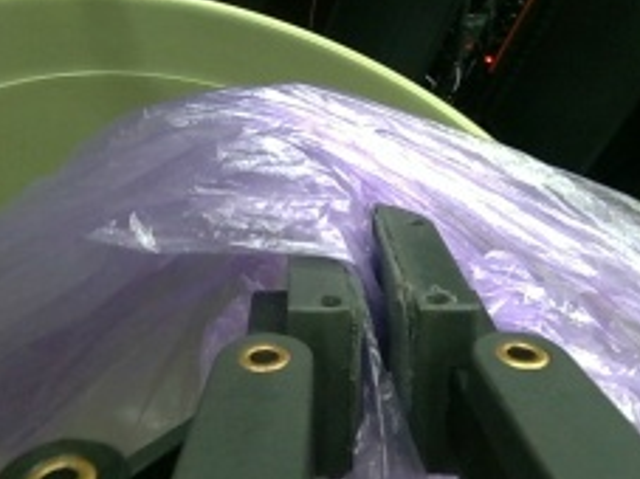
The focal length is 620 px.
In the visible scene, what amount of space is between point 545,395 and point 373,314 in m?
0.030

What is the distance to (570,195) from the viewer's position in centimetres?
17.2

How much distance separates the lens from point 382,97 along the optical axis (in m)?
0.239

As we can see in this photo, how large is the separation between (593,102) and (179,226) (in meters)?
1.708

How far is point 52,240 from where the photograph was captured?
0.131 metres

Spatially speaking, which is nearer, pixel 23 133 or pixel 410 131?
pixel 410 131

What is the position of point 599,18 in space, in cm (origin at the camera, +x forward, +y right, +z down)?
(162.1, 74.4, -59.2)

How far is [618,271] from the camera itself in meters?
0.148

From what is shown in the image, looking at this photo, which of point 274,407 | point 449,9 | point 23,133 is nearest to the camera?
point 274,407

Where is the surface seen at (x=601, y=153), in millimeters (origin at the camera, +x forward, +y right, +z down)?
(1585, 725, -223)

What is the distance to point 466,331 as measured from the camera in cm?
7.6

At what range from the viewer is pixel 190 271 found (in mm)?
115

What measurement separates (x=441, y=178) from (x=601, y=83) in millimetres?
1649

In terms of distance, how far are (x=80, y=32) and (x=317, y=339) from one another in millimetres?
173

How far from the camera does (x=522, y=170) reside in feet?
0.564

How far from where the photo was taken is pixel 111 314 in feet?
0.403

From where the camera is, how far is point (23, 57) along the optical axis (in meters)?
0.194

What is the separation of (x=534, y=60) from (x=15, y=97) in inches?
74.81

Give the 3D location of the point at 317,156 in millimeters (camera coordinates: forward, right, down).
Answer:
(140, -1, -19)

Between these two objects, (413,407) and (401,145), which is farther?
(401,145)

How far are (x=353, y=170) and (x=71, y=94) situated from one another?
12.8cm

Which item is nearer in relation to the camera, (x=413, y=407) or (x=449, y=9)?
(x=413, y=407)

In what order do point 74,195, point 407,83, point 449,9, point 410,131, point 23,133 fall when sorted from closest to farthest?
point 74,195
point 410,131
point 23,133
point 407,83
point 449,9
